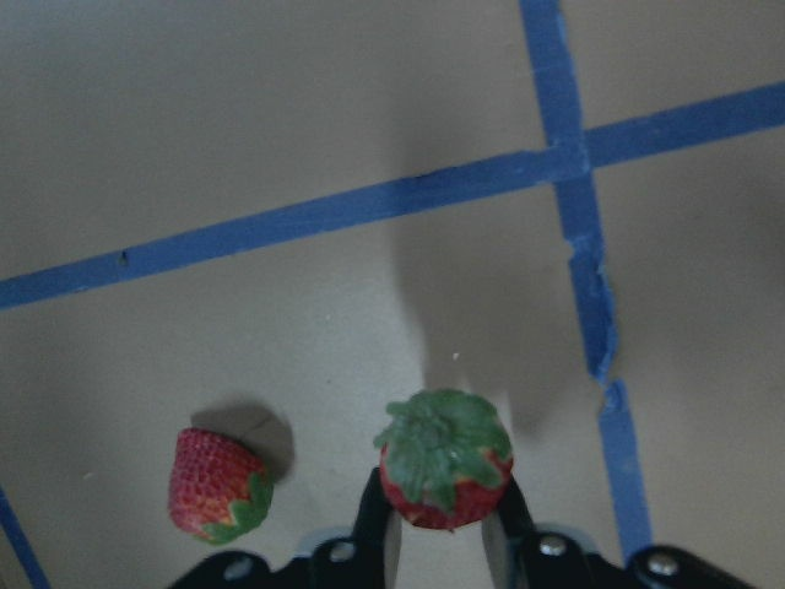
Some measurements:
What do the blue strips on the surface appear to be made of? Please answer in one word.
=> Tape
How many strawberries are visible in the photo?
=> There are two strawberries visible.
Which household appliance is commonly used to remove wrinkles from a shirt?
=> A clothes iron
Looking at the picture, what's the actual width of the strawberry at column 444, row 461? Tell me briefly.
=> My estimate is 3.2 cm.
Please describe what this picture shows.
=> A dark gripper holds a red strawberry with green leaves above a pale surface marked with blue lines, while another strawberry lies nearby.
